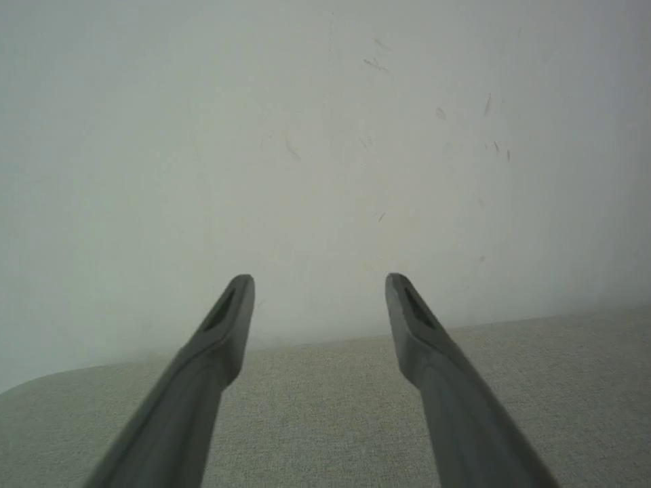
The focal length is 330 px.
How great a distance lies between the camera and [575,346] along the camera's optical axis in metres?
0.343

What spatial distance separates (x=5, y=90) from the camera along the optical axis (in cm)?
40.6

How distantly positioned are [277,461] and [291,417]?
0.143 feet

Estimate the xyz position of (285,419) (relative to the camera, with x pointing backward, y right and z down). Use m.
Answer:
(-0.289, -0.034, 0.151)

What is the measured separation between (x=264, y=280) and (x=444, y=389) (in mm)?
464

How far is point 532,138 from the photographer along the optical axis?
444 millimetres

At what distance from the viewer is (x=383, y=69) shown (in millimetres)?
410

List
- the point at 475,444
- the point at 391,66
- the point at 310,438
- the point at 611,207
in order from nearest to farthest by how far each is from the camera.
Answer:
the point at 475,444
the point at 310,438
the point at 391,66
the point at 611,207

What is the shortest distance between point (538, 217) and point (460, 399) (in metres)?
0.520

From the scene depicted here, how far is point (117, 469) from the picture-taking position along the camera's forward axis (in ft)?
0.172

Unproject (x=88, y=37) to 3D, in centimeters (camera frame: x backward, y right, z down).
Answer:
(-39.0, -28.8, -25.0)

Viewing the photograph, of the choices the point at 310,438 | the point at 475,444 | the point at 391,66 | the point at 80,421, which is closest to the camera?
the point at 475,444

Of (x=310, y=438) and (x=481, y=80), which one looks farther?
(x=481, y=80)

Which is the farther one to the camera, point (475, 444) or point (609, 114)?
point (609, 114)

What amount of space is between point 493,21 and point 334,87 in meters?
0.211

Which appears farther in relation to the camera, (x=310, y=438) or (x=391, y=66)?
(x=391, y=66)

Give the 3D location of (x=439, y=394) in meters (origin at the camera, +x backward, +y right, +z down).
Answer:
(-0.066, 0.022, 0.030)

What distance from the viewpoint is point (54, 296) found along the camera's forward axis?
514mm

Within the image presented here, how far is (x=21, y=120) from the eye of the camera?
1.377 feet

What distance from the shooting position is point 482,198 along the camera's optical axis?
18.67 inches

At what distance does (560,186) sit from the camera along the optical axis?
470mm

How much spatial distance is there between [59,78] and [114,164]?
4.70 inches

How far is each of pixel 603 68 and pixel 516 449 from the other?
55.9cm
